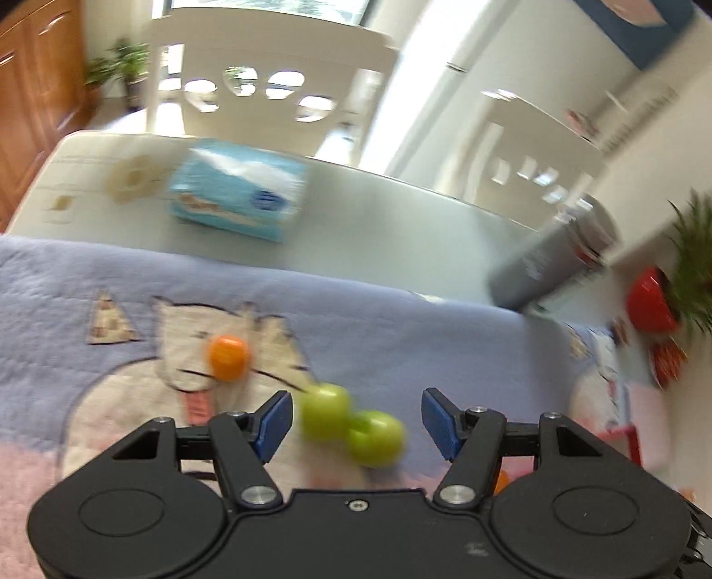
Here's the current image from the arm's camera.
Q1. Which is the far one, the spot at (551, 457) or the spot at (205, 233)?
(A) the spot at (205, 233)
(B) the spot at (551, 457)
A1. A

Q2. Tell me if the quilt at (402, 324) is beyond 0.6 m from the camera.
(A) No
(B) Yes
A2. A

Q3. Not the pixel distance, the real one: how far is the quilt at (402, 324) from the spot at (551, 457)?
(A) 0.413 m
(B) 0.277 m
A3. B

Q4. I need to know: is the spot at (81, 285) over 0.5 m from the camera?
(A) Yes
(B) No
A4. B

